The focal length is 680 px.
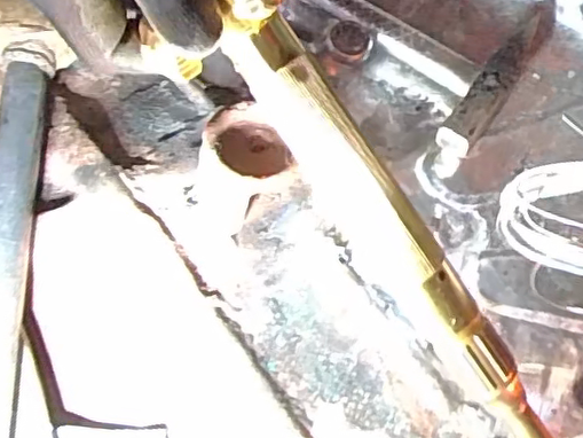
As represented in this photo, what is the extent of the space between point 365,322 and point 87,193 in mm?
175

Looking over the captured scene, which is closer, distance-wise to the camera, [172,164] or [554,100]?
[172,164]

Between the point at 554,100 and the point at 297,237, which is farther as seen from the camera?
the point at 554,100

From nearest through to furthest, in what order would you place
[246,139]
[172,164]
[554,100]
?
[246,139], [172,164], [554,100]

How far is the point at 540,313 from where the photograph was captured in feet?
1.28

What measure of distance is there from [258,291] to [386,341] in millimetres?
76

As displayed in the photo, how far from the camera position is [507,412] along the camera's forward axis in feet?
0.97

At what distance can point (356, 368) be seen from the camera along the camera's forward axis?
383mm

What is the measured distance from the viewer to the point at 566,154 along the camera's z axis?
0.43 m

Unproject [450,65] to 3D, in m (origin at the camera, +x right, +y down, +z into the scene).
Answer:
(0.104, -0.100, 0.433)

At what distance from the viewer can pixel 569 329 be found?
0.39 meters

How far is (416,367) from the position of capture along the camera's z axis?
38.4 cm

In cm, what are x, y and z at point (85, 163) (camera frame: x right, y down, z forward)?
(-12.4, -3.4, 40.8)

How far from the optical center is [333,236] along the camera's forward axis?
1.284 feet

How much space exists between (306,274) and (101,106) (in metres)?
0.18

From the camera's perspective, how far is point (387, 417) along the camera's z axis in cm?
37.9

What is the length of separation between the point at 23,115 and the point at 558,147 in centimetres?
33.1

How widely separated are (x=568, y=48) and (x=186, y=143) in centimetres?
26.8

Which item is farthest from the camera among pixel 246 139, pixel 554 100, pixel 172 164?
pixel 554 100

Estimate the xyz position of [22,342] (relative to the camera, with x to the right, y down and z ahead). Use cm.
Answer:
(-13.8, 6.2, 36.0)

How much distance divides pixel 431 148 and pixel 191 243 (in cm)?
16.3

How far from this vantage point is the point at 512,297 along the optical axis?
0.39 meters

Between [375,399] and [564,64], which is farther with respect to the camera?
[564,64]
